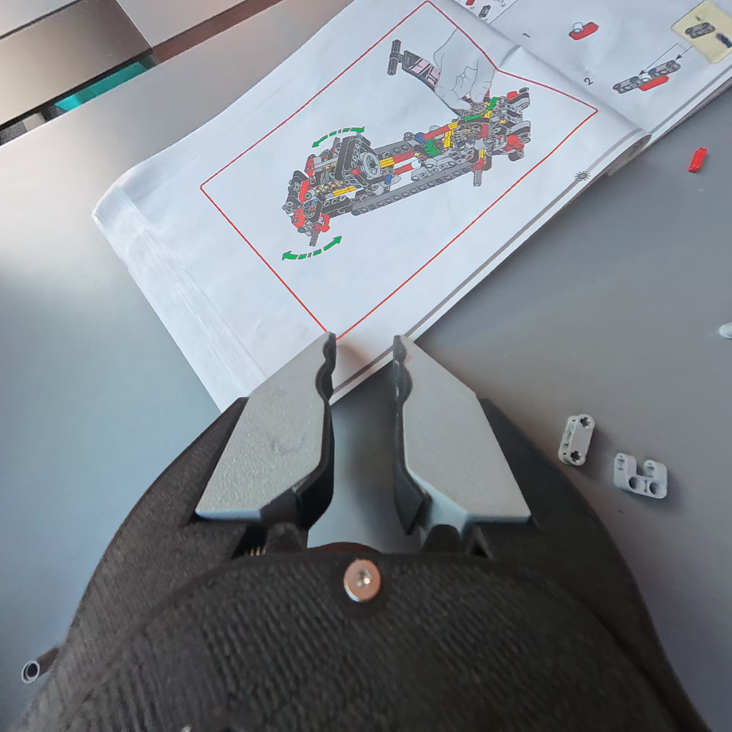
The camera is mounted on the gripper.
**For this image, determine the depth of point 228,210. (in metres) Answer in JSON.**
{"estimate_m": 0.181}

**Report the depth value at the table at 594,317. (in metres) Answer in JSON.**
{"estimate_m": 0.158}

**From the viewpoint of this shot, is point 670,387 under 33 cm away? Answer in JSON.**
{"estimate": true}

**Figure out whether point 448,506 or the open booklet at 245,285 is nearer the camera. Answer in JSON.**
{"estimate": "point 448,506"}

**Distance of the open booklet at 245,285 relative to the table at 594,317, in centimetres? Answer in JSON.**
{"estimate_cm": 18.4}

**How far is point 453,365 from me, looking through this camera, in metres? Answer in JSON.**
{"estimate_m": 0.156}

